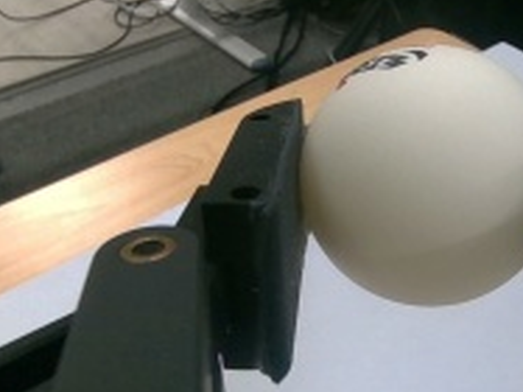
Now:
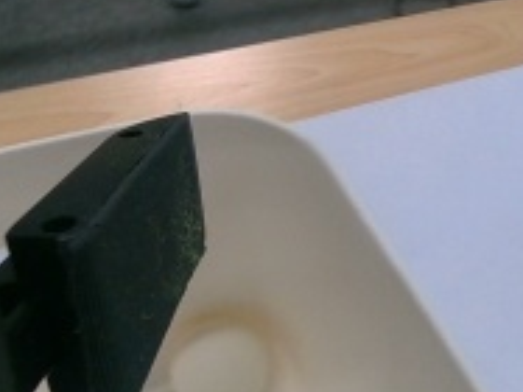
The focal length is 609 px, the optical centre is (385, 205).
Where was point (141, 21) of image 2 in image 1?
out of view
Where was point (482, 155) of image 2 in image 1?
hidden
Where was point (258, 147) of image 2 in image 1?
out of view
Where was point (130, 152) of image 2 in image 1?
on the gripper
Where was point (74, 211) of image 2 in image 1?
on the gripper
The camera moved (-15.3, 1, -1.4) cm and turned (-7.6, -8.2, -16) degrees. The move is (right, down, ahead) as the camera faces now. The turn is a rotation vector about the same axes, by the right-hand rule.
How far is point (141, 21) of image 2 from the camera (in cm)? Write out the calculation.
Same point in image 1: out of view, so can't triangulate
Estimated depth ≈ 144.5 cm
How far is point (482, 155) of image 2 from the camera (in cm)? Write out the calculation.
Same point in image 1: hidden, so can't triangulate
Estimated depth ≈ 39.5 cm
